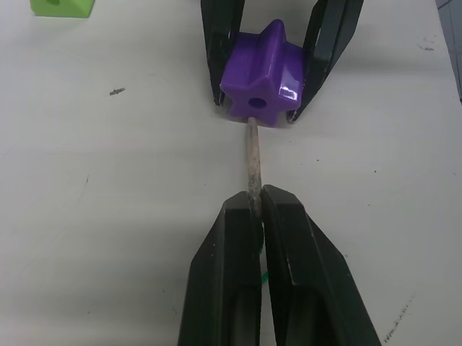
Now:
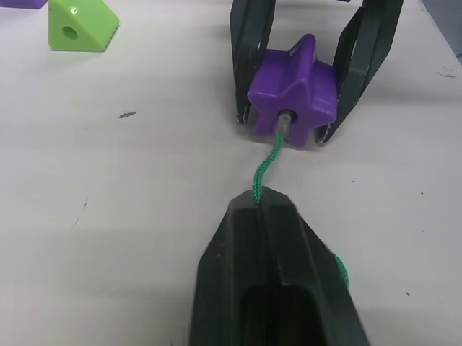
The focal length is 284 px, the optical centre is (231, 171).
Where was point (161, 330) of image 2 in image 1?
[153, 279]
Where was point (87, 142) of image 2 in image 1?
[82, 119]
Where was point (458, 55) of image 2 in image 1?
[443, 23]
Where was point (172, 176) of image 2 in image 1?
[159, 153]
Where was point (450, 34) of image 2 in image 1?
out of view
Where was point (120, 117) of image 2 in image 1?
[110, 93]
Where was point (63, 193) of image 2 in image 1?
[67, 169]
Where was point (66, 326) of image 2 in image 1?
[82, 276]
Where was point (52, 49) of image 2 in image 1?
[35, 14]
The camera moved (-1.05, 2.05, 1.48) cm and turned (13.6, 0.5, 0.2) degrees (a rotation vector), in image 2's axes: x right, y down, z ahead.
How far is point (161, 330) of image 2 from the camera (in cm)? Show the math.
In image 1: (153, 279)
Lens distortion: small
With the camera's turn undone = (153, 279) rotated by (-13.6, -0.5, -0.2) degrees = (140, 366)
Shift in y = 366 - 330 = 36 px
Pixels from centre = 366 - 171 = 195 px
Depth = (focal length * move down - pixels from centre * move ahead) / shift = (284 * 2.05 - 195 * 1.48) / 36 = (582.2 - 288.6) / 36 = 293.6 / 36 = 8.2 cm
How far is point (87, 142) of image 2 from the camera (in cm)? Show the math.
In image 1: (82, 119)
Lens distortion: small
With the camera's turn undone = (82, 119) rotated by (-13.6, -0.5, -0.2) degrees = (81, 187)
Shift in y = 187 - 142 = 45 px
Pixels from centre = 187 - 171 = 16 px
Depth = (focal length * move down - pixels from centre * move ahead) / shift = (284 * 2.05 - 16 * 1.48) / 45 = (582.2 - 23.68) / 45 = 558.52 / 45 = 12.4 cm
